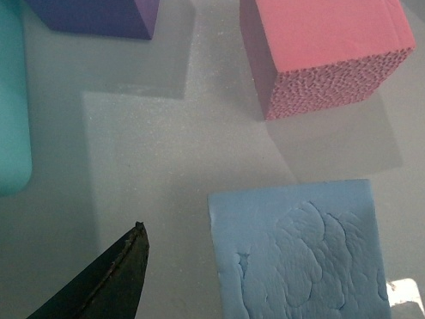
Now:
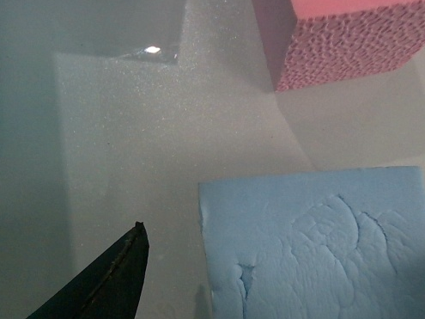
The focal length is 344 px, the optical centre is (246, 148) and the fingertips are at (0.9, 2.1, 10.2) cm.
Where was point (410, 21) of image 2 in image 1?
[365, 69]
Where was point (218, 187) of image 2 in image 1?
[222, 196]
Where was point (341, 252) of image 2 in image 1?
[312, 243]
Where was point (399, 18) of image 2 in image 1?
[355, 67]
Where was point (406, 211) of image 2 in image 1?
[359, 212]
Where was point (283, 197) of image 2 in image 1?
[269, 203]
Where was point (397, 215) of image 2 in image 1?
[353, 215]
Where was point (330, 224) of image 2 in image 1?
[303, 223]
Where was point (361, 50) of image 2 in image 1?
[331, 89]
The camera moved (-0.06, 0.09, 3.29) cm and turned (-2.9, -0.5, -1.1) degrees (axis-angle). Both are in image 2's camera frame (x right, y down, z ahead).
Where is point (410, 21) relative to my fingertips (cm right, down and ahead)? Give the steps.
Same point in image 1: (365, 69)
Lens distortion: small
Corrected for the turn = (365, 69) rotated by (2.9, 0.5, 1.1) degrees = (372, 53)
Shift in x = 372 - 410 = -38 px
Pixels from centre = 372 - 246 = 126 px
Depth = (focal length · move right - pixels from centre · move ahead) / shift = (344 · (-0.06) - 126 · 3.29) / (-38) = (-20.64 - 414.54) / (-38) = -435.18 / (-38) = 11.5 cm
Right of the camera = (x - centre x) · depth / focal length = (410 - 246) · 11.5 / 344 = 5.5 cm
Down from the camera = (y - centre y) · depth / focal length = (21 - 148) · 11.5 / 344 = -4.2 cm
Offset = (right, down, depth) - fingertips = (5.5, -4.2, 11.5) - (0.9, 2.1, 10.2) = (4.6, -6.3, 1.3) cm
Between the fingers? no
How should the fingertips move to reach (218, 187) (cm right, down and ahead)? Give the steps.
Same point in image 1: (222, 196)
Lens distortion: small
Corrected for the turn = (222, 196) rotated by (2.9, 0.5, 1.1) degrees = (224, 178)
Shift in y = 178 - 187 = -9 px, too small to triangulate
Depth by eye ≈ 8.7 cm
Right of the camera = (x - centre x) · depth / focal length = (218 - 246) · 8.7 / 344 = -0.7 cm
Down from the camera = (y - centre y) · depth / focal length = (187 - 148) · 8.7 / 344 = 1.0 cm
Offset = (right, down, depth) - fingertips = (-0.7, 1.0, 8.7) - (0.9, 2.1, 10.2) = (-1.6, -1.1, -1.5) cm
Between the fingers? maybe
